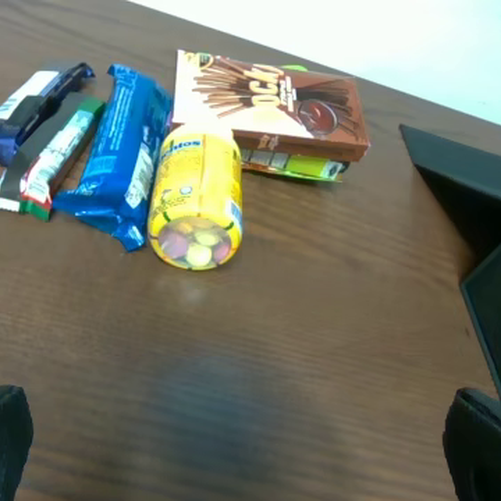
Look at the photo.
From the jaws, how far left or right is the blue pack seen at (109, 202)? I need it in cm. 7.2 cm left, more or less.
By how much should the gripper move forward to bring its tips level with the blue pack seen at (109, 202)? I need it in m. Roughly 0.176 m ahead of the tips.
